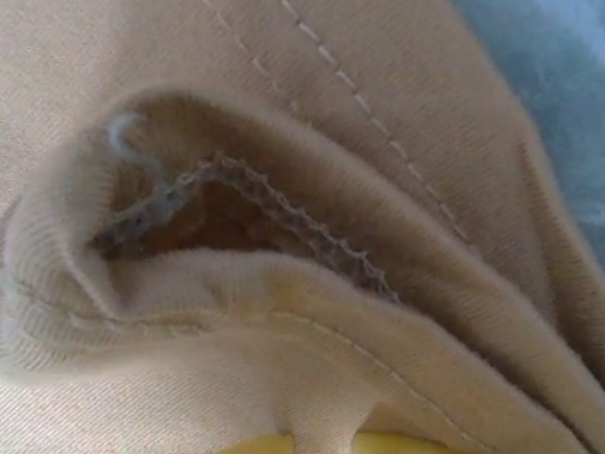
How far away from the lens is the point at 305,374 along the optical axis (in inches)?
3.25

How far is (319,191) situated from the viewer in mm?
71

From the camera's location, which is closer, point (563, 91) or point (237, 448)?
point (563, 91)

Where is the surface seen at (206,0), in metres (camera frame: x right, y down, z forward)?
(-0.010, -0.023, 0.066)

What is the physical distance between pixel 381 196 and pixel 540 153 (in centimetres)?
1.6

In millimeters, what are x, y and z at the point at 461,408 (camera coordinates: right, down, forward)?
(18, 20, 74)

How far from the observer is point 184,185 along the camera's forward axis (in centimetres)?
7.5

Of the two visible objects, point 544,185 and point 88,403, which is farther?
point 88,403

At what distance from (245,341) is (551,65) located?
0.05m

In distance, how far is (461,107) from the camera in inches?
2.49

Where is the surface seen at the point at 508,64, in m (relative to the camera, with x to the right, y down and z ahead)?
(0.019, -0.015, 0.061)

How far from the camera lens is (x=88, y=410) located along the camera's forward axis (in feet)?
0.31

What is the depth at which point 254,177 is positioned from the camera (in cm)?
7.3

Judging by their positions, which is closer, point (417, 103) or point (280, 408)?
point (417, 103)

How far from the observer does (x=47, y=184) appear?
0.08m

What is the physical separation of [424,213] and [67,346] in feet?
0.15

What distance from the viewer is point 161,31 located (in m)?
0.07

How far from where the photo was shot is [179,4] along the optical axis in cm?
6.8
